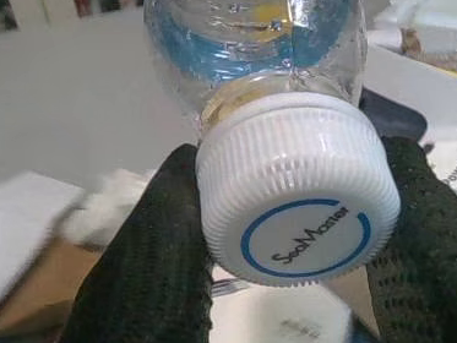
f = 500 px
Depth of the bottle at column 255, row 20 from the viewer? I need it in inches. 4.0 inches.
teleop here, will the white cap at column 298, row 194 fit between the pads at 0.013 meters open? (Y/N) N.
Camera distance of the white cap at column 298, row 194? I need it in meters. 0.066 meters from the camera.
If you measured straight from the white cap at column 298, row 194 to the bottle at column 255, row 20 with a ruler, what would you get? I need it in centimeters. Around 4.7 centimeters, point to point.
